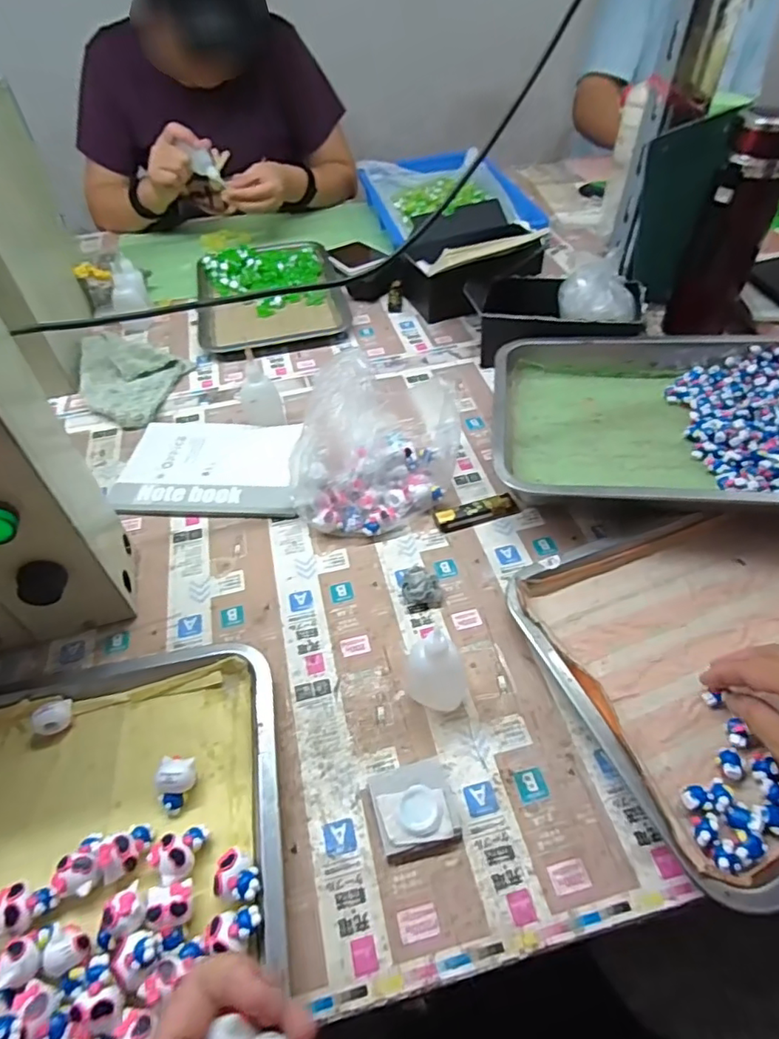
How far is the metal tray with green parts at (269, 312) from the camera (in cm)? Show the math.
Edges: (197, 310), (350, 310)
Real span ≈ 23.1 cm
Apparent span = 350 - 197 = 153 px
Focal length ≈ 560 px
Depth = focal length × real span / apparent span = 560 × 23.1 / 153 = 84.5 cm
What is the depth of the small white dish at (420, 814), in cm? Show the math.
Edges: (420, 784), (420, 838)
Real span ≈ 3.4 cm
Apparent span = 838 - 784 = 54 px
Depth = focal length × real span / apparent span = 560 × 3.4 / 54 = 35.3 cm
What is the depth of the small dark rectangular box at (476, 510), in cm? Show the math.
Edges: (436, 524), (517, 503)
Real span ≈ 8.0 cm
Apparent span = √((517 - 436)² + (524 - 503)²) = 84 px
Depth = focal length × real span / apparent span = 560 × 8.0 / 84 = 53.3 cm
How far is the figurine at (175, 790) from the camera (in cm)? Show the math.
Edges: (175, 756), (175, 816)
Real span ≈ 4.0 cm
Apparent span = 816 - 756 = 60 px
Depth = focal length × real span / apparent span = 560 × 4.0 / 60 = 37.3 cm
